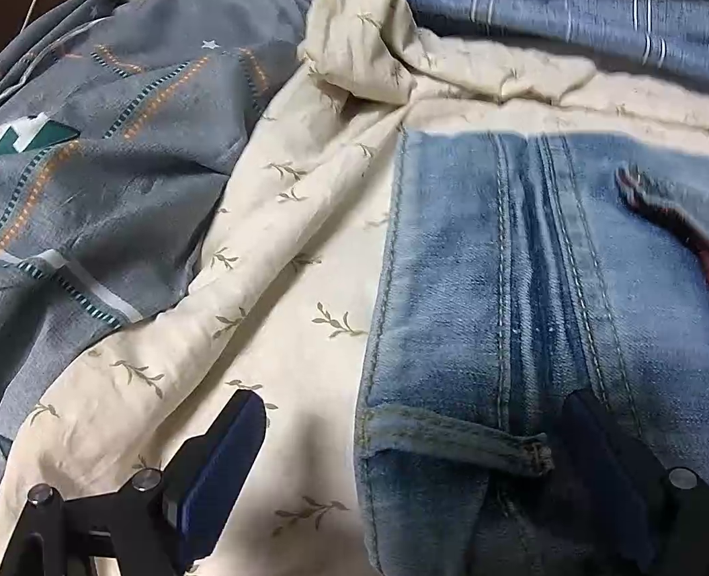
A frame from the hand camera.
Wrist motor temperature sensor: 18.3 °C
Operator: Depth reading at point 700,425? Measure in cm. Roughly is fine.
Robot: ~7 cm
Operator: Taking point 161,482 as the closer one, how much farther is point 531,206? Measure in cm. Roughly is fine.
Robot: ~5 cm
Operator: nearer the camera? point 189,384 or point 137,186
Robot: Point 189,384
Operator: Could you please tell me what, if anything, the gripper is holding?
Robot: The gripper's jaws are open and don't appear to be holding anything.
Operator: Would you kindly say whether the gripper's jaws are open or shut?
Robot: Wide open
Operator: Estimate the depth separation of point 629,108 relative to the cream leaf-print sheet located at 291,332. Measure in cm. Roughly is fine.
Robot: ~8 cm
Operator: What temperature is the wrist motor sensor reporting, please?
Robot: The wrist motor sensor is reporting 18.3 °C.
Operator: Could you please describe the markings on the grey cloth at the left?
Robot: It has dashed lines in orange, teal and white, along with a small white star.
